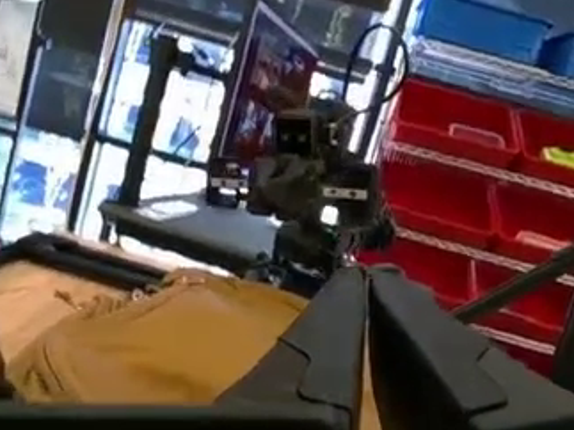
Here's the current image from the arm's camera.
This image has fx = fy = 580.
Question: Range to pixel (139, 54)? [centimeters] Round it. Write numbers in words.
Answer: Three hundred twenty-two centimetres.

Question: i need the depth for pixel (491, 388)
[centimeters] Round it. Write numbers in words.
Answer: Six centimetres.

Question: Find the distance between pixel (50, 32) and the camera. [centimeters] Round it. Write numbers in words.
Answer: Three hundred nineteen centimetres.

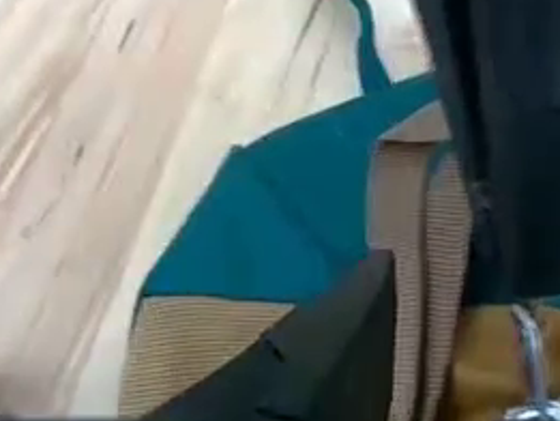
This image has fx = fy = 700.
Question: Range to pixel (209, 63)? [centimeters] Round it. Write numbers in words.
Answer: Twenty-nine centimetres.

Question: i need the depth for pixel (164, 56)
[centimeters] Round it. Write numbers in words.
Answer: Twenty-nine centimetres.

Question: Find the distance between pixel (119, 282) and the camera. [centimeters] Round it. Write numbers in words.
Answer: Twenty-seven centimetres.

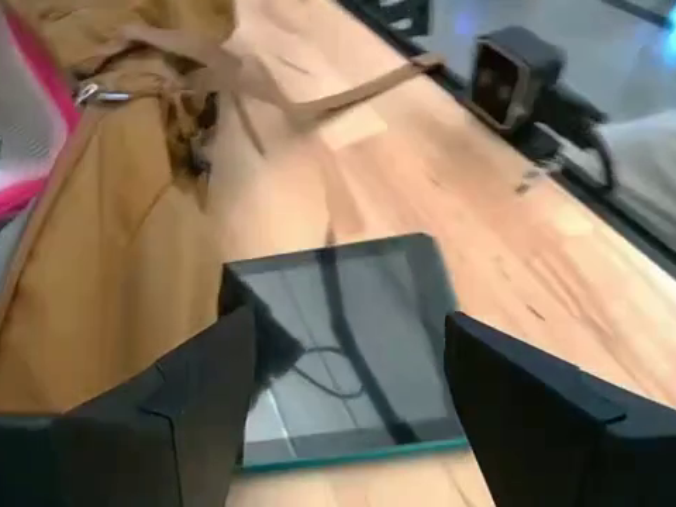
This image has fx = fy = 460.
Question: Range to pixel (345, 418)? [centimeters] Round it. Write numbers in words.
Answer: Twenty-one centimetres.

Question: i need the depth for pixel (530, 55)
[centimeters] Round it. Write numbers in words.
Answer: Twenty-eight centimetres.

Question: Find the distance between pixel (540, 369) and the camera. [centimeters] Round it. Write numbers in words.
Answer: Eight centimetres.

